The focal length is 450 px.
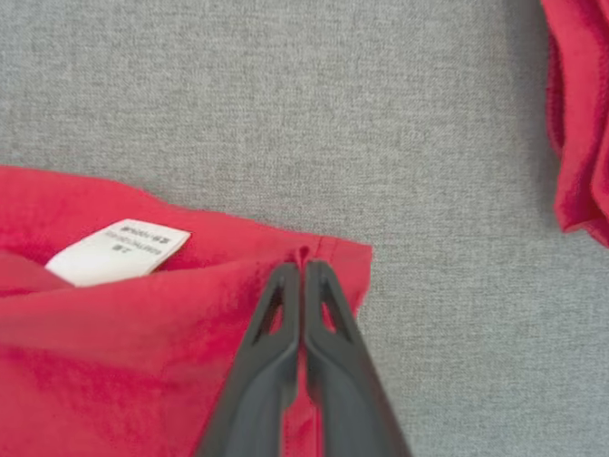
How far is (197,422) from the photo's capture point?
0.160 metres

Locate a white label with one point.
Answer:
(119,250)

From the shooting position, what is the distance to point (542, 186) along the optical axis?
7.38 inches

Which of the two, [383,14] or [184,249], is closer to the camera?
[184,249]

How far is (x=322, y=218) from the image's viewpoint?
0.571 feet

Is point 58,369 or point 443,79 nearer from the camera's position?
point 58,369

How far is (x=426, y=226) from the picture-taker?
181 mm

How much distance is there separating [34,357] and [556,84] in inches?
8.69

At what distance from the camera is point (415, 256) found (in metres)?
0.181

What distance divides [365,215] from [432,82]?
0.059 meters

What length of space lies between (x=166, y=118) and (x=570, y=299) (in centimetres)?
18.0

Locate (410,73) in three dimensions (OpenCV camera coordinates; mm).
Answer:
(41, -61, 179)

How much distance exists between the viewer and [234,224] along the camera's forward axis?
0.158 meters

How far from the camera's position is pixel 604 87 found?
0.150m

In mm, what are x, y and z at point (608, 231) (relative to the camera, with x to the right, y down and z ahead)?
(107, 1, 161)

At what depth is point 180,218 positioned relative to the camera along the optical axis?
156 mm

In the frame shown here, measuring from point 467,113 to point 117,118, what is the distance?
0.136 m
